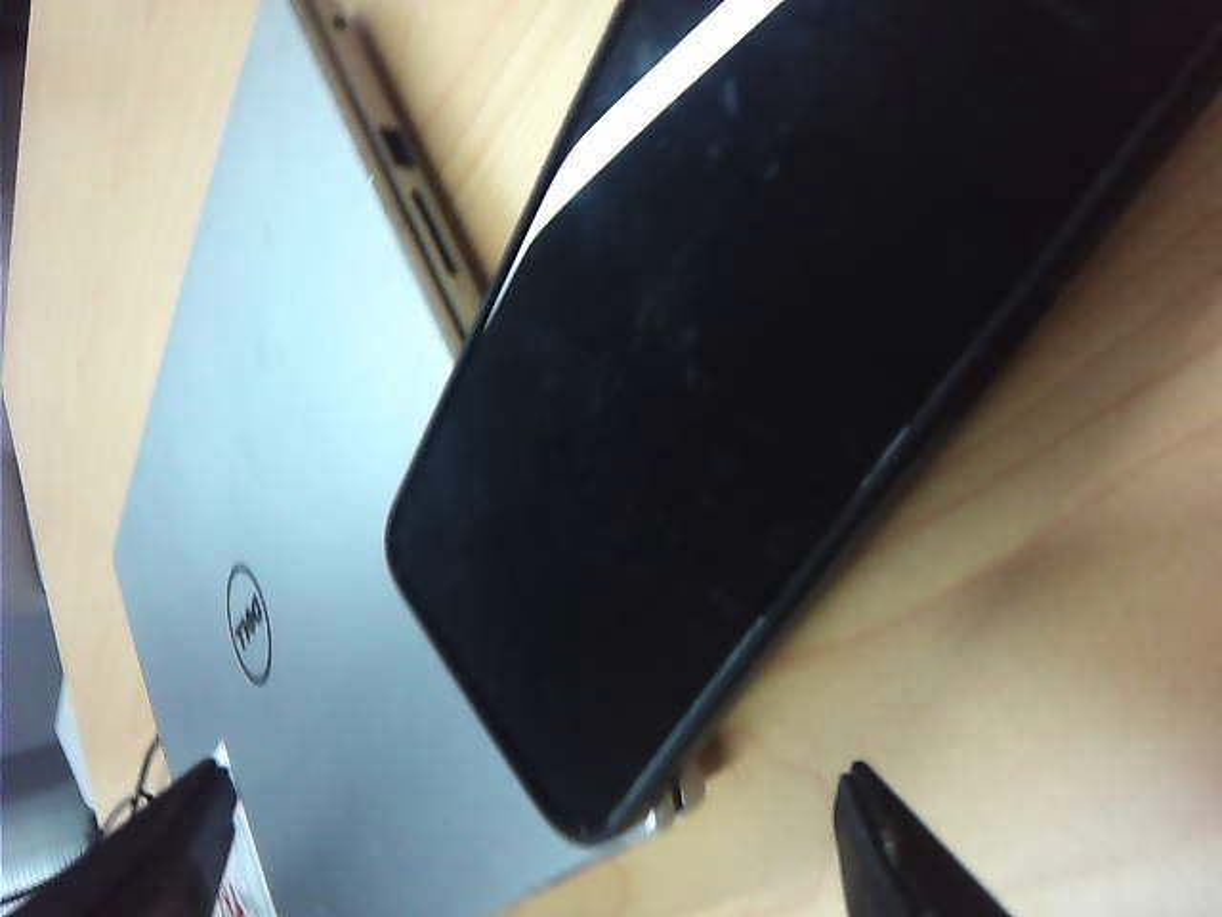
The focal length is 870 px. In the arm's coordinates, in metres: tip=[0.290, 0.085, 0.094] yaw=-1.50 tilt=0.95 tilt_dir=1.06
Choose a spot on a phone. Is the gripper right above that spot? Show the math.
Phone: pixel (799, 224)
Where the gripper would land: (873, 677)
Gap right in the image ≈ -0.006 m
Gap up in the image ≈ 0.069 m
Image right, in the arm's axes = (cos(yaw), sin(yaw)) = (cos(-1.50), sin(-1.50)) = (0.071, -0.997)
Image up, in the arm's axes = (-sin(yaw), cos(yaw)) = (0.997, 0.071)
Move = gap right * image right + gap up * image up = -0.006 * (0.071, -0.997) + 0.069 * (0.997, 0.071) = (0.068, 0.011) m
Target = tip + move = (0.290, 0.085) + (0.068, 0.011) = (0.358, 0.096) m
Length of the move = sqrt(0.068^2 + 0.011^2) = 0.069 m
Lined up (within 0.02 m)? 0.069 >= 0.02, so no
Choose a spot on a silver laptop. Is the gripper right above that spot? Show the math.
Silver laptop: pixel (281, 644)
Where the gripper would land: (873, 677)
Gap right in the image ≈ -0.199 m
Gap up in the image ≈ -0.040 m, ignoring height (the point only appears above the landing spot because of the viewpoint)
Image right, in the arm's axes = (cos(yaw), sin(yaw)) = (cos(-1.50), sin(-1.50)) = (0.071, -0.997)
Image up, in the arm's axes = (-sin(yaw), cos(yaw)) = (0.997, 0.071)
Move = gap right * image right + gap up * image up = -0.199 * (0.071, -0.997) + (-0.040) * (0.997, 0.071) = (-0.054, 0.196) m
Target = tip + move = (0.290, 0.085) + (-0.054, 0.196) = (0.236, 0.281) m
Length of the move = sqrt((-0.054)^2 + 0.196^2) = 0.203 m
Lined up (within 0.02 m)? 0.203 >= 0.02, so no
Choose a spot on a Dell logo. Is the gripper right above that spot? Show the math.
Dell logo: pixel (243, 597)
Where the gripper would land: (873, 677)
Gap right in the image ≈ -0.231 m
Gap up in the image ≈ -0.031 m, ignoring height (the point only appears above the landing spot because of the viewpoint)
Image right, in the arm's axes = (cos(yaw), sin(yaw)) = (cos(-1.50), sin(-1.50)) = (0.071, -0.997)
Image up, in the arm's axes = (-sin(yaw), cos(yaw)) = (0.997, 0.071)
Move = gap right * image right + gap up * image up = -0.231 * (0.071, -0.997) + (-0.031) * (0.997, 0.071) = (-0.047, 0.228) m
Target = tip + move = (0.290, 0.085) + (-0.047, 0.228) = (0.243, 0.313) m
Length of the move = sqrt((-0.047)^2 + 0.228^2) = 0.233 m
Lined up (within 0.02 m)? 0.233 >= 0.02, so no
